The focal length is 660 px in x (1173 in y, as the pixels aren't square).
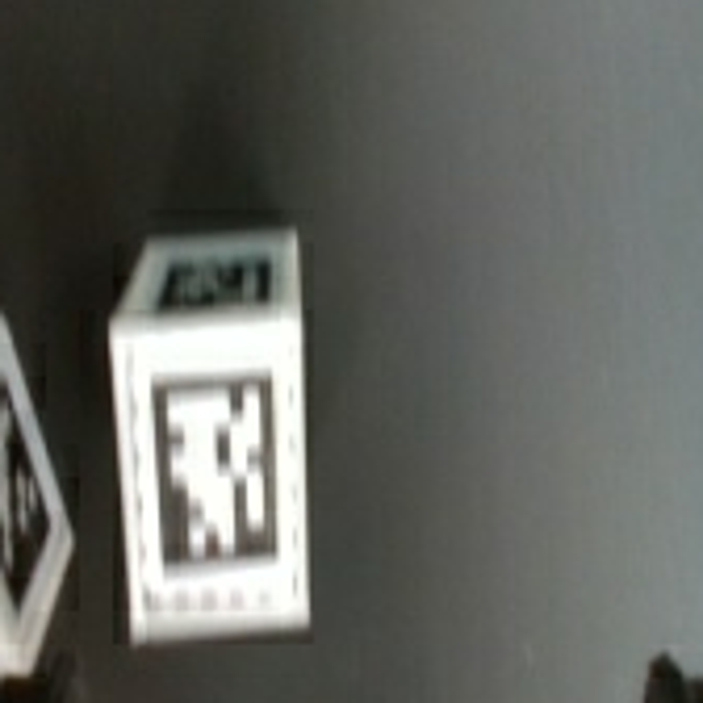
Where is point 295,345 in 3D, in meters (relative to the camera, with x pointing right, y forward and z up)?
(-0.009, 0.107, 0.001)

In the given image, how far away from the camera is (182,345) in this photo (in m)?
0.105

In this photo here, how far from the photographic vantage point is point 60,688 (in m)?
0.075

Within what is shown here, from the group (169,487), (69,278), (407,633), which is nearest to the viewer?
(169,487)

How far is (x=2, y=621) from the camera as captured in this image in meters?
0.110

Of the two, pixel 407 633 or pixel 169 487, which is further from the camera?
pixel 407 633

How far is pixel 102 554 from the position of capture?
0.142 metres

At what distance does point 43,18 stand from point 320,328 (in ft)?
0.206

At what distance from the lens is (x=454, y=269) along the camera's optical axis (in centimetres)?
14.0

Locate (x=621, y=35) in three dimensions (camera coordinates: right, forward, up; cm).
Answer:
(5.3, 13.5, 3.5)

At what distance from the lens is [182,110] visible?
0.128m

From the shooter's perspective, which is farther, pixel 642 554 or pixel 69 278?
pixel 642 554

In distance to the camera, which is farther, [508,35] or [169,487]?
[508,35]

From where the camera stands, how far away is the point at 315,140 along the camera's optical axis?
0.433 feet

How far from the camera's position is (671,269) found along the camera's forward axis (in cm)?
14.4

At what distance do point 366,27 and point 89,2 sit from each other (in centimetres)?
5.2

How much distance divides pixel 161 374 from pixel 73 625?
0.059 m

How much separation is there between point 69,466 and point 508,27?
10.4cm

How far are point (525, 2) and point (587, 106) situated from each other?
0.018 meters

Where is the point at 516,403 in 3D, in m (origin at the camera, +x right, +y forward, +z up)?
(0.036, 0.146, -0.006)

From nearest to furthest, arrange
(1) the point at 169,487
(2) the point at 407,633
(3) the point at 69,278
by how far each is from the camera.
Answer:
(1) the point at 169,487, (3) the point at 69,278, (2) the point at 407,633

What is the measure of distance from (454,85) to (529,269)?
28 mm

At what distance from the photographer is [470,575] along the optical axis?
0.500 feet
